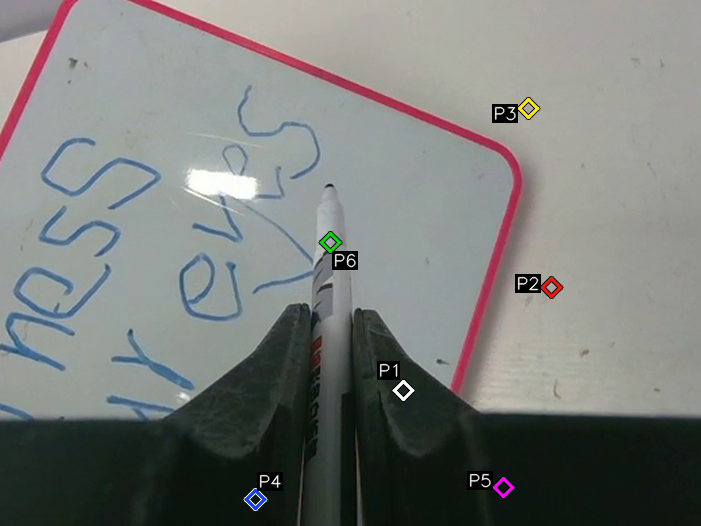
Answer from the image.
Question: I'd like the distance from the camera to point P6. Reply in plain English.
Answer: It's 159 mm away.

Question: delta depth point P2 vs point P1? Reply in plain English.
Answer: Around 284 mm deeper.

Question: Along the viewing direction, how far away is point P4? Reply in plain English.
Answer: About 49 mm from the camera.

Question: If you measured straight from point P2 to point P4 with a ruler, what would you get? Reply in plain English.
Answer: Just about 351 mm.

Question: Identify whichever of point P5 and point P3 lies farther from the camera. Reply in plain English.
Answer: It would be point P3.

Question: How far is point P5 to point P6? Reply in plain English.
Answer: Approximately 130 mm.

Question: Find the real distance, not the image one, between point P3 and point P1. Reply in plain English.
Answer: 366 mm

